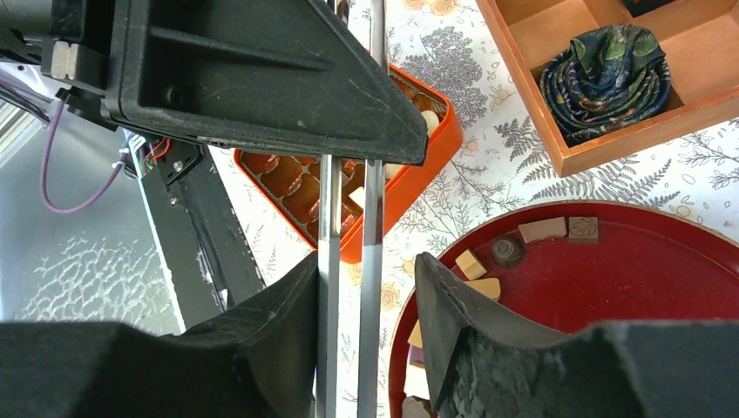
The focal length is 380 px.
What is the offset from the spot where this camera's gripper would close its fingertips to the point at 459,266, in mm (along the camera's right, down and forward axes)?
(76, 27, 178)

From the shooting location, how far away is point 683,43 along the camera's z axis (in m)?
0.32

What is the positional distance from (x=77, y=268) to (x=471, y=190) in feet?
1.92

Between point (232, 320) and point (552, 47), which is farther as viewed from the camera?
point (552, 47)

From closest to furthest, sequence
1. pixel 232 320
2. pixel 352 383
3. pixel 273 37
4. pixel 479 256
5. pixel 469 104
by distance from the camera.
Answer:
pixel 232 320
pixel 273 37
pixel 479 256
pixel 352 383
pixel 469 104

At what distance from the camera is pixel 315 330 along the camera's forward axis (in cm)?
11.3

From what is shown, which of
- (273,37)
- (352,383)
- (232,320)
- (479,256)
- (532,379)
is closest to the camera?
(532,379)

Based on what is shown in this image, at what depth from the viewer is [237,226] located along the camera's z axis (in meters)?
0.46

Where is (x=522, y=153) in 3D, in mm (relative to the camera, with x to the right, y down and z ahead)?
(140, -56, 351)

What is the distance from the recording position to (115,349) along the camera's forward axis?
0.03 meters

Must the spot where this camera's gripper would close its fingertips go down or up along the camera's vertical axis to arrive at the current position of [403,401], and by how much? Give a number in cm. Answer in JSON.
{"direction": "down", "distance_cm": 14.2}

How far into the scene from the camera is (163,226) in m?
0.51

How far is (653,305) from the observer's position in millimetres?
281

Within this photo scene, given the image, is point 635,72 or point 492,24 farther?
point 492,24

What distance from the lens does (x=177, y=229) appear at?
19.65 inches

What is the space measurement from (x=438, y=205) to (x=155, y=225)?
0.39 meters

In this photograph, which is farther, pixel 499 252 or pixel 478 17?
pixel 478 17

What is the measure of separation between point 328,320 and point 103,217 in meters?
0.60

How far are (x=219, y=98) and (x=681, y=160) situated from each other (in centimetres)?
35.1

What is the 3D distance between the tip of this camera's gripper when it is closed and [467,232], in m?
0.19

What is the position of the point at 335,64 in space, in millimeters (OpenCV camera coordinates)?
(-11, -42, 107)

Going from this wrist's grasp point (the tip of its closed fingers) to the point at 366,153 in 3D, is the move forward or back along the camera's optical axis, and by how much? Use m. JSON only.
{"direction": "back", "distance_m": 0.040}

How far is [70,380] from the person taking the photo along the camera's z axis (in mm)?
31

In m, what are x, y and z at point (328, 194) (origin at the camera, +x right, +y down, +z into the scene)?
(-0.014, -0.006, 0.116)

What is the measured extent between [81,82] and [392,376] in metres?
0.30

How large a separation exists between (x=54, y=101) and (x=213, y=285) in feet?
1.85

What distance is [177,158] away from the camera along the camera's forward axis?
0.53 metres
